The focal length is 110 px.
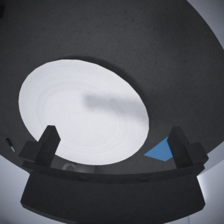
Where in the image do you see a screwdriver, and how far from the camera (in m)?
[9,143], 0.286 m

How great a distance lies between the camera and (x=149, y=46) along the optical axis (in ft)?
0.388

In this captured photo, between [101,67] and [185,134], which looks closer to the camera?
[101,67]

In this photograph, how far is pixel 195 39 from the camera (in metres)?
0.101

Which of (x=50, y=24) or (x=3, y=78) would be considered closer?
(x=50, y=24)

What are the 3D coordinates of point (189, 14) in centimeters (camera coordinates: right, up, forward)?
(9.8, 12.3, 8.2)

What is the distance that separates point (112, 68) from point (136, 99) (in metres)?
0.051

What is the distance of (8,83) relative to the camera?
0.155m

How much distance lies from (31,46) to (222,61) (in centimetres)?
29.9

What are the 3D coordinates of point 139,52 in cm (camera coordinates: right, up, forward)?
(3.3, 7.4, 12.4)

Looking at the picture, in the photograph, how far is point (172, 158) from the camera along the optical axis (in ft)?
0.885

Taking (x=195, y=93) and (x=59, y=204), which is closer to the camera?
(x=59, y=204)

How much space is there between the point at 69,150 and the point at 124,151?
129 mm

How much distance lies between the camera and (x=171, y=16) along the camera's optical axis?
0.293 ft

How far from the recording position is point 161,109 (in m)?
0.173

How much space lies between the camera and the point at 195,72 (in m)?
0.129

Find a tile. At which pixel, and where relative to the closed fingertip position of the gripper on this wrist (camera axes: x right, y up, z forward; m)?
(160, 150), offset (0.114, -0.073, 0.141)

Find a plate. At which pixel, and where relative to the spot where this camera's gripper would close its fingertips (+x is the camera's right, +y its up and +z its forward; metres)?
[84,111], offset (-0.046, 0.021, 0.078)

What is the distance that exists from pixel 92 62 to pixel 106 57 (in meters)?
0.019

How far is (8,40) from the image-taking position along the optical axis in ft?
0.342
